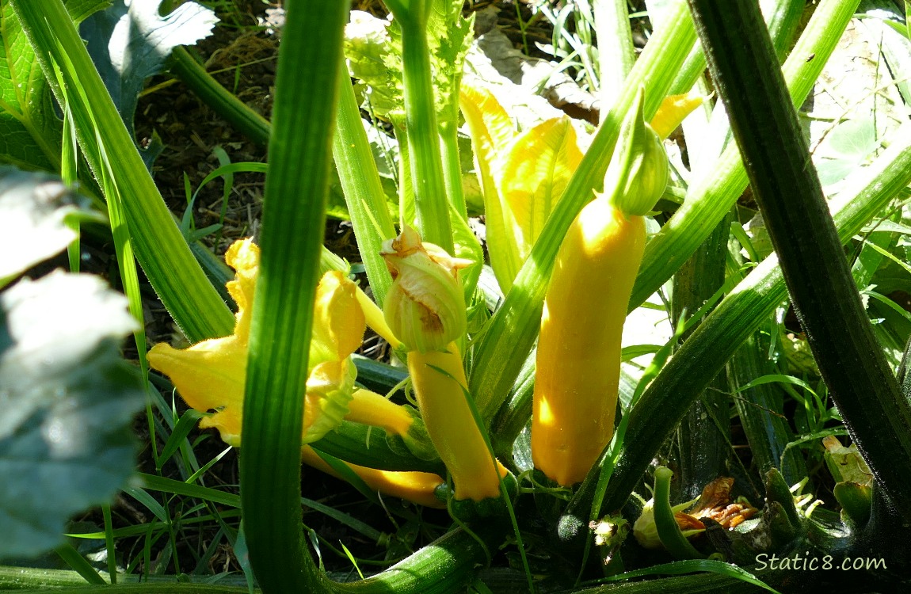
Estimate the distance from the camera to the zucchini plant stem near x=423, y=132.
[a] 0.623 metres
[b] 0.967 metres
[a] 0.623 metres
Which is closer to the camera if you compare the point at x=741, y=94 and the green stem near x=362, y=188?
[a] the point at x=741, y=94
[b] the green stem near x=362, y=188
[a] the point at x=741, y=94
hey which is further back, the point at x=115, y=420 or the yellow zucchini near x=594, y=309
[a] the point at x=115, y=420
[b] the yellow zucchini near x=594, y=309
[b] the yellow zucchini near x=594, y=309
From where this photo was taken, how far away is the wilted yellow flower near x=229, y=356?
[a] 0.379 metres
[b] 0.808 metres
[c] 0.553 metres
[c] 0.553 metres
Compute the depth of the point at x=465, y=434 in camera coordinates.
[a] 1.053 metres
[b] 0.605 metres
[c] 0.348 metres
[b] 0.605 metres
